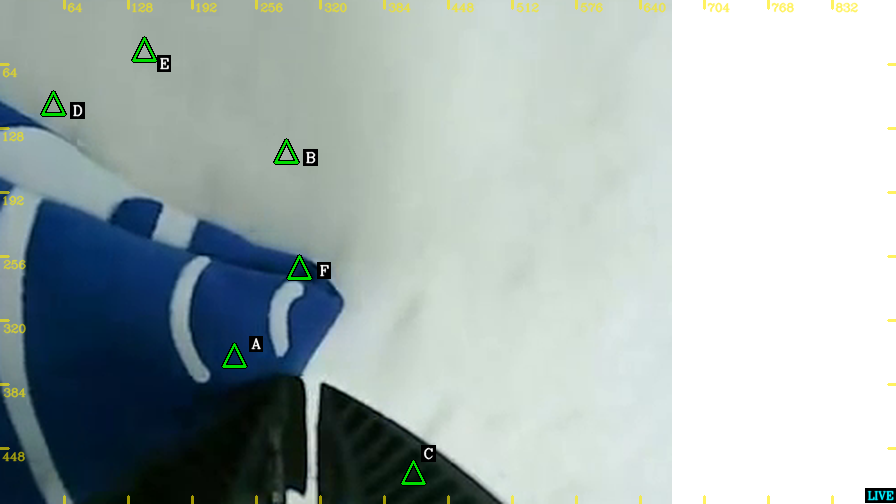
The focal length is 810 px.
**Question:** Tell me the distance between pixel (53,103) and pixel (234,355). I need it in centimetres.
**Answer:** 4.8

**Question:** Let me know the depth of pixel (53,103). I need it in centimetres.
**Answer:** 12.9

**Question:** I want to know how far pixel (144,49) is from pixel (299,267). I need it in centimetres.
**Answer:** 4.1

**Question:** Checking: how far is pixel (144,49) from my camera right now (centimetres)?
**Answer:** 12.7

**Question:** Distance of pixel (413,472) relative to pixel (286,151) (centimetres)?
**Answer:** 5.4

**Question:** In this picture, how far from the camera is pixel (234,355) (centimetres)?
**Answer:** 12.4

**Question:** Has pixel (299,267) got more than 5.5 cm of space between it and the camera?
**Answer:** yes

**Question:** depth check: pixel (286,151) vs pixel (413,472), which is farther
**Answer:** pixel (286,151)

